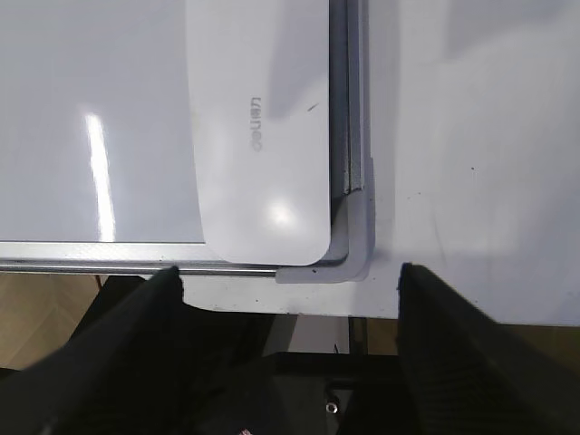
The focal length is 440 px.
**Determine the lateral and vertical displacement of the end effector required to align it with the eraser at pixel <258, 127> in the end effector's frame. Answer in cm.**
Left 1.1 centimetres; up 2.4 centimetres

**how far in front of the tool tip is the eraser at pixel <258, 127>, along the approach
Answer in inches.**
3.4 inches

